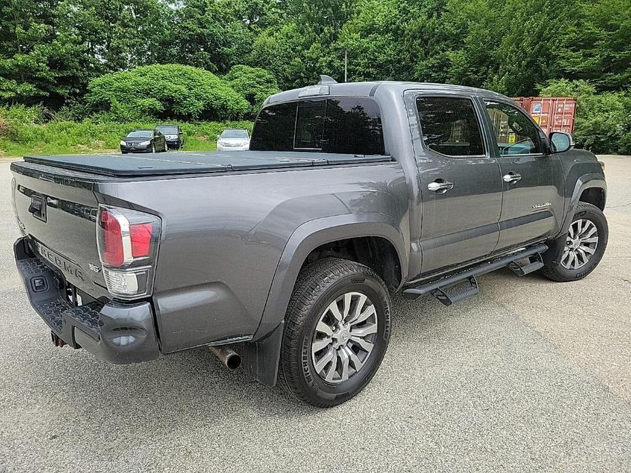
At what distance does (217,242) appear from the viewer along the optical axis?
2.18m

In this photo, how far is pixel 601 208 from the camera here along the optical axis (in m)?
5.28

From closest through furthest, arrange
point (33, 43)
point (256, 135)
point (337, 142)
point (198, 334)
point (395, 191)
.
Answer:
point (198, 334), point (395, 191), point (337, 142), point (256, 135), point (33, 43)

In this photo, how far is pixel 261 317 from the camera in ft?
7.82

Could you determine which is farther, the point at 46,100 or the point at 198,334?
the point at 46,100

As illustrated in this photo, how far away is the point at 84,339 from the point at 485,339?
2.76 metres

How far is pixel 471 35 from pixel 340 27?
13.9m

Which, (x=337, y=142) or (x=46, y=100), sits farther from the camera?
(x=46, y=100)

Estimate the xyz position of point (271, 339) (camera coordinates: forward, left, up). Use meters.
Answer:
(2.47, 0.23, -0.54)

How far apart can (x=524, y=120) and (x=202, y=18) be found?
40721mm

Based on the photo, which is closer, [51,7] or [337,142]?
[337,142]

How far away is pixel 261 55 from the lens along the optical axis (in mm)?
42031

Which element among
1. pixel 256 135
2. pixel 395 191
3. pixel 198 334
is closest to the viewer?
pixel 198 334

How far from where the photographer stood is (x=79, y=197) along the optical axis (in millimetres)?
2174

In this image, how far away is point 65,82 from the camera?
34469mm

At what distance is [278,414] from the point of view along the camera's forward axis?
2.71m

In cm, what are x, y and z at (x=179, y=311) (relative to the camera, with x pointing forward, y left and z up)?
(214, 61, -34)

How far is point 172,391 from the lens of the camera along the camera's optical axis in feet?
9.59

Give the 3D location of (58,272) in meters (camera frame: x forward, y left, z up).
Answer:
(2.75, 1.48, -0.21)

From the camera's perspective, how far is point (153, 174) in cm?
208

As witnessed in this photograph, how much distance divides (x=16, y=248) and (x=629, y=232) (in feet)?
25.6

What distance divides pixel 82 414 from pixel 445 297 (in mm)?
2413

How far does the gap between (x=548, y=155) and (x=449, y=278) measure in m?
1.66
